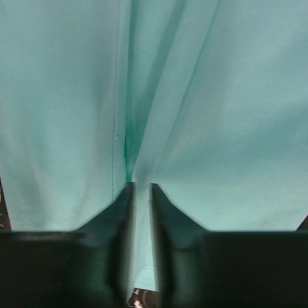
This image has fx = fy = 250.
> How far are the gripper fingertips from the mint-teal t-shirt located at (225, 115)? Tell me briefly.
68 millimetres in a straight line.
